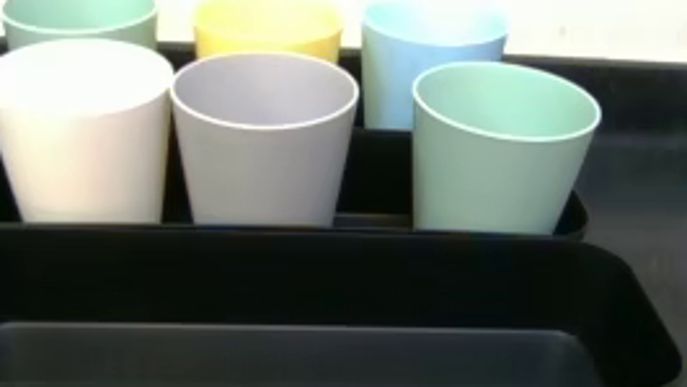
Quick one: is the grey cup seen at [262, 101] under 0.04m wide?
=> no
